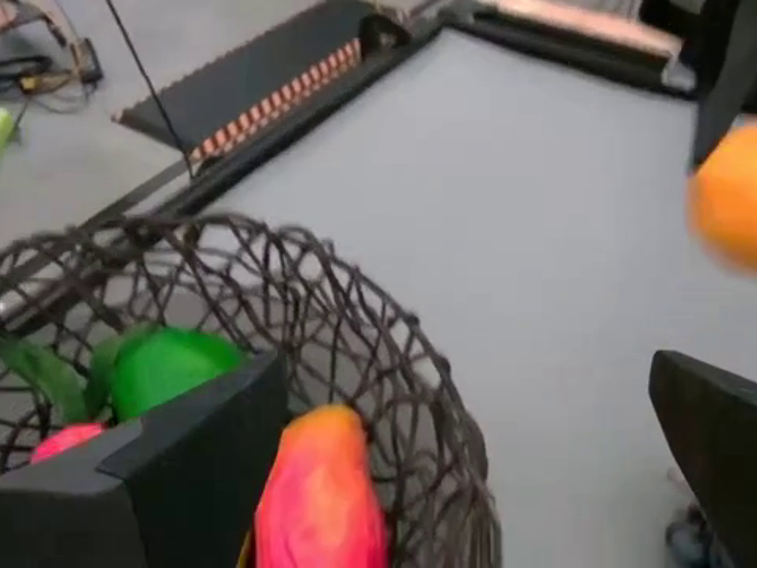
Q1. After the wrist spins the camera 180 degrees about its viewing axis, where does the basket seen at x=161, y=254 appear, right or left?
A. right
B. left
A1. A.

Q2. Which side should I shove the basket seen at x=161, y=254 from, right or left, so it slides out of the frame across the more distant side edge?
A. left
B. right
A2. A.

